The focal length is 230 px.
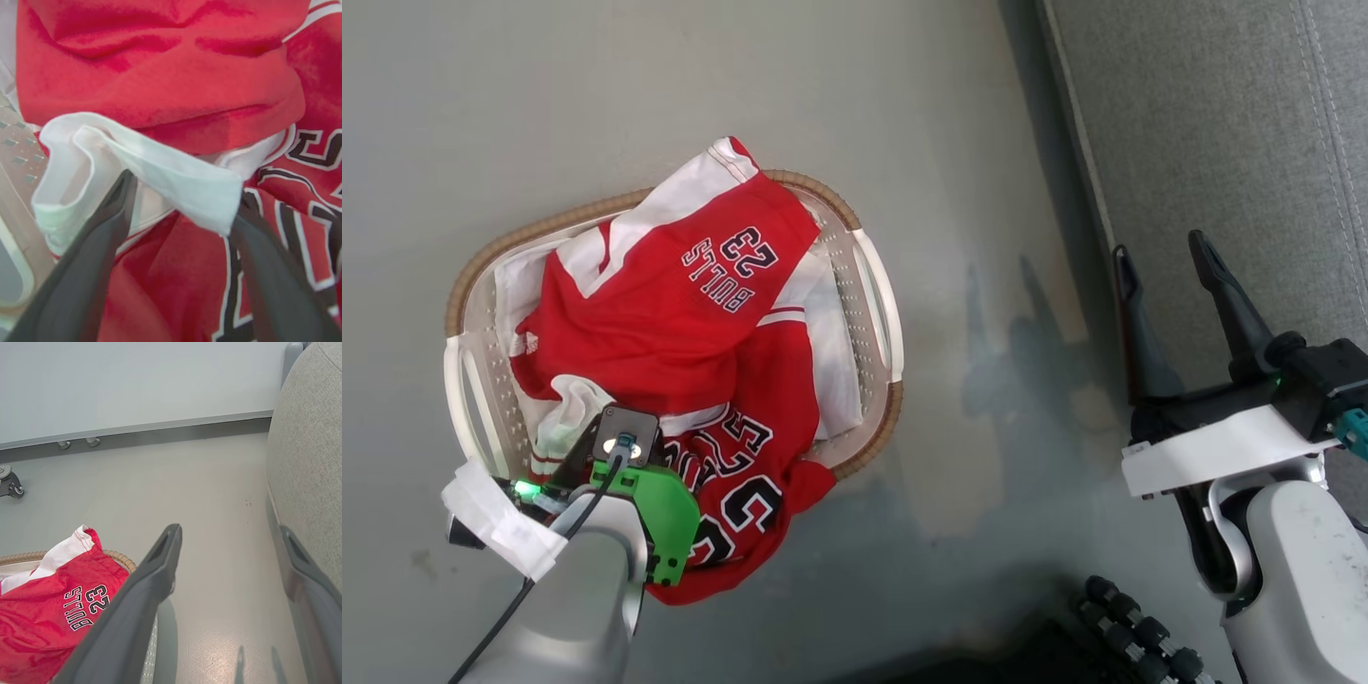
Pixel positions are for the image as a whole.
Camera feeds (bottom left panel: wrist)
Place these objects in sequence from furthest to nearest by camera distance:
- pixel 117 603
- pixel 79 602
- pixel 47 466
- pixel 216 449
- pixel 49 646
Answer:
pixel 47 466
pixel 216 449
pixel 79 602
pixel 49 646
pixel 117 603

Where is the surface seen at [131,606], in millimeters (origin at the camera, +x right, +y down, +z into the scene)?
(-11, 27, 71)

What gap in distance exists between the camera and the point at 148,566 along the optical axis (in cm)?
8.7

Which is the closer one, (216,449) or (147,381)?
(147,381)

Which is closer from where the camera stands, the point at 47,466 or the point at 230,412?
the point at 230,412

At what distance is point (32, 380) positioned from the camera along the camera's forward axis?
59.4 cm

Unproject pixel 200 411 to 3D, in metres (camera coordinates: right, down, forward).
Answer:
(0.078, -0.269, 0.611)

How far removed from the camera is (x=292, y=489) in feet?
0.839

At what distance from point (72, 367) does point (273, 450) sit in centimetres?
49.4

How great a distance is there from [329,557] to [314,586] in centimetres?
14.7

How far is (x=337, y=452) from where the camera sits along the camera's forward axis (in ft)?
0.576

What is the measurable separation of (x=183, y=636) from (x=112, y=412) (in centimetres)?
55.5

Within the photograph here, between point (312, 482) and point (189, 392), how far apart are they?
0.464 m

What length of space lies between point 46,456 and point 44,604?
1.880 ft

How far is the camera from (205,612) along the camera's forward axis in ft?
1.331

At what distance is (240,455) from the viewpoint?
61.4 centimetres

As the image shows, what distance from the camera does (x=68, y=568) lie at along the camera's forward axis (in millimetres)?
355

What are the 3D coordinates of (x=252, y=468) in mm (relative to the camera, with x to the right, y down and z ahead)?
(210, -114, 574)

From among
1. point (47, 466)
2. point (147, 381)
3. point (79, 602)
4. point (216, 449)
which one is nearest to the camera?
point (79, 602)

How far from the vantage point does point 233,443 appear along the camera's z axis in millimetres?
649

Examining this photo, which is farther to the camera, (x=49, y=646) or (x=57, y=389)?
(x=57, y=389)

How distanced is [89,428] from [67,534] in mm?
296

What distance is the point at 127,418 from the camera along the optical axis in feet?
2.130
